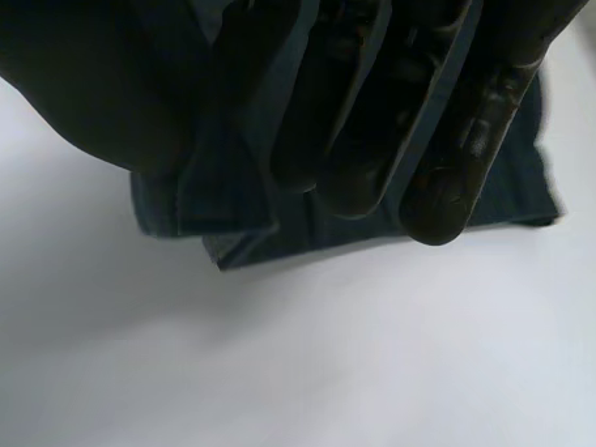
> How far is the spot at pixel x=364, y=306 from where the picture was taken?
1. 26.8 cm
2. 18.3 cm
1.
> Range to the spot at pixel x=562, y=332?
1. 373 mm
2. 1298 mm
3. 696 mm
1.
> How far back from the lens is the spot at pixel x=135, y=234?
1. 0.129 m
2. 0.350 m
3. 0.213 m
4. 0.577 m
3.
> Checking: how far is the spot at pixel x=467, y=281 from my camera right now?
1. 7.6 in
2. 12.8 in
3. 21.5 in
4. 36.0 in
2.
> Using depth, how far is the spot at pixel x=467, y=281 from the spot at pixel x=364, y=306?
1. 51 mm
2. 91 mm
2.
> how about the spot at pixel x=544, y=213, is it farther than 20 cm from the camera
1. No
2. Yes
2.
